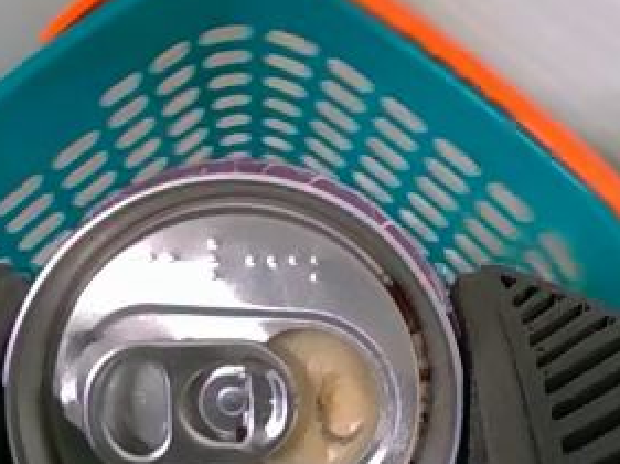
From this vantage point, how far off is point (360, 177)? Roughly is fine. 0.49 m
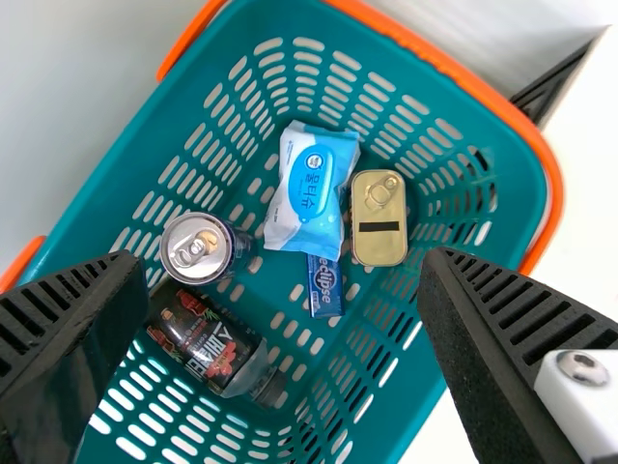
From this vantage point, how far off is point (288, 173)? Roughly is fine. 0.39 m
